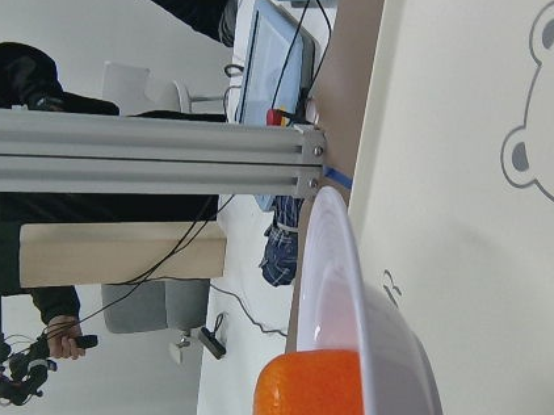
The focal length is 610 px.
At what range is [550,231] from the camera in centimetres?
32.0

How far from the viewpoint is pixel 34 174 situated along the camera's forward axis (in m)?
0.51

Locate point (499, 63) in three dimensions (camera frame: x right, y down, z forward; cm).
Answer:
(13.5, -8.7, 35.8)

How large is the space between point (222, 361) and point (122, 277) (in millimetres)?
282

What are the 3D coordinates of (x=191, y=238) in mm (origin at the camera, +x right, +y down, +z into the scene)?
(-179, 65, 1294)

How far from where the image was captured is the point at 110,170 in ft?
1.73

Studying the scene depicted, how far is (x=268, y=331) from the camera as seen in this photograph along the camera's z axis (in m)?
1.05

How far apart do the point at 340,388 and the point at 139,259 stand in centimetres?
110.1

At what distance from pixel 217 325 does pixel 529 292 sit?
3.602ft

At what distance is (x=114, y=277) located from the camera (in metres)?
1.25

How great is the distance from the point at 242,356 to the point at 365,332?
1.06 meters

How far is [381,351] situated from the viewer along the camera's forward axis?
17.9 centimetres

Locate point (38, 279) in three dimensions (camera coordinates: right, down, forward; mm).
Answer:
(-453, 137, 1199)

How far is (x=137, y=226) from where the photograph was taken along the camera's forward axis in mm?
1305

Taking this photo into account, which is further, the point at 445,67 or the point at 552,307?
the point at 445,67

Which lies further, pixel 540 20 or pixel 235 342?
pixel 235 342

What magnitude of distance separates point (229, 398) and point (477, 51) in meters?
1.06

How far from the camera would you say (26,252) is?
1175 mm

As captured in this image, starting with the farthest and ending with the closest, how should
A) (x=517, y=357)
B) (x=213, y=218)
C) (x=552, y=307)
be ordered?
(x=213, y=218), (x=517, y=357), (x=552, y=307)

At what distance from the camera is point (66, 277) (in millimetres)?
1217

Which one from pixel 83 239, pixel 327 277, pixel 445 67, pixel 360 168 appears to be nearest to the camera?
pixel 327 277

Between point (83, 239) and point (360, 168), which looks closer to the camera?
point (360, 168)

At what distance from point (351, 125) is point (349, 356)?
0.35m
